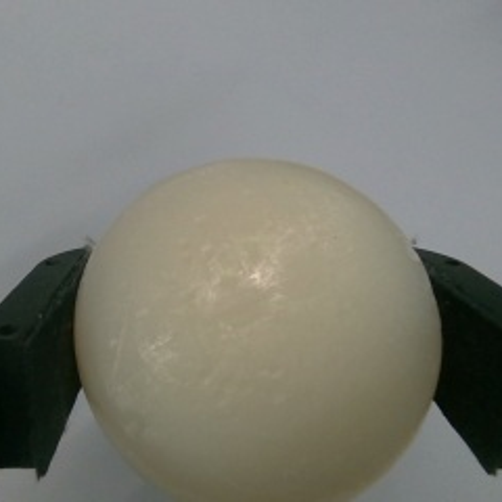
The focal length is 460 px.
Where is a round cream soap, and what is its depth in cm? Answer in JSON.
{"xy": [256, 331], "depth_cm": 6.9}
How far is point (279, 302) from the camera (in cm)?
7.0
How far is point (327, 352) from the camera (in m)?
0.07
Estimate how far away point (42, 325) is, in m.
0.07
